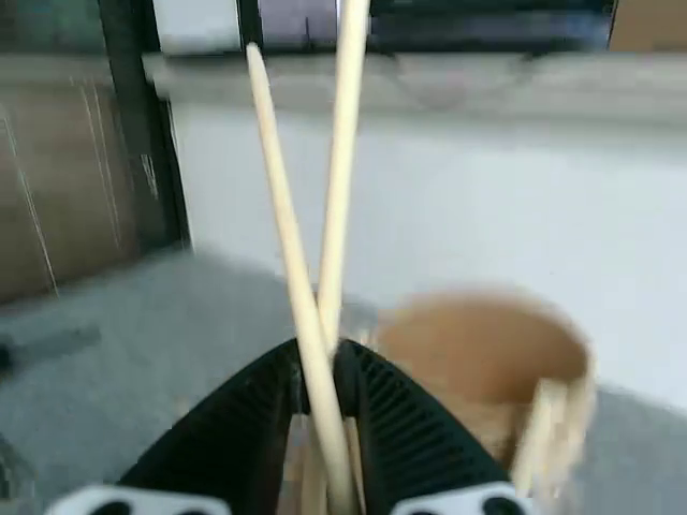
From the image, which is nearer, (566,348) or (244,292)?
(566,348)

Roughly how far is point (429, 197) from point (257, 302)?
0.758 feet

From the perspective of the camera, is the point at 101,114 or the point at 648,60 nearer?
the point at 648,60

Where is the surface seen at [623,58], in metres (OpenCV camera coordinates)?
(0.177, -0.133, 0.323)

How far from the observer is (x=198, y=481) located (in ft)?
0.256

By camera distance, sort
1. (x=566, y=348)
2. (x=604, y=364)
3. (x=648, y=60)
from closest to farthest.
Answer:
(x=566, y=348) < (x=648, y=60) < (x=604, y=364)

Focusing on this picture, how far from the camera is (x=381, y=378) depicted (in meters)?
0.111

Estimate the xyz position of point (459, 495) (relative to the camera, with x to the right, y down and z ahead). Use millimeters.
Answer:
(16, 36, 75)

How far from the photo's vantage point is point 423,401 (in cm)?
10.2

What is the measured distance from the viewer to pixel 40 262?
0.618 meters

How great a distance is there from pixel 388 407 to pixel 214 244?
634 mm

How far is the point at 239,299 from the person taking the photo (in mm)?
552

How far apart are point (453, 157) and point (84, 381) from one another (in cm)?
37.2

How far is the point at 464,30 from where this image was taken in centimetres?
39.9

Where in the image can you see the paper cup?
(483,343)

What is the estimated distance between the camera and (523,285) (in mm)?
430

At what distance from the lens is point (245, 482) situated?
0.078 metres

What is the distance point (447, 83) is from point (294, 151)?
208mm
